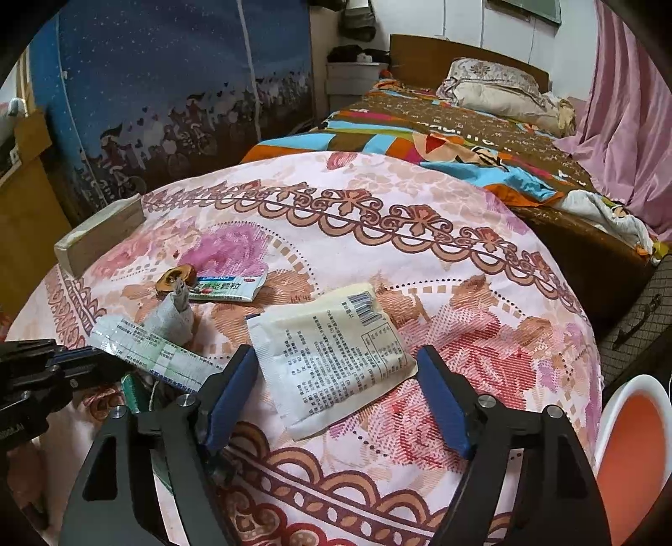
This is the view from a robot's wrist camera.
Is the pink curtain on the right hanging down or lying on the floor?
Hanging down
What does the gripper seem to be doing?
Picking up or placing a white printed packet
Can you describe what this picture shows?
A black gripper with blue pads reaches over a round table with a floral cloth and several small items on it, in a bedroom with a bed behind.
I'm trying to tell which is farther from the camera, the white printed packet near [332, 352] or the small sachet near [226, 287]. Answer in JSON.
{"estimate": "small sachet"}
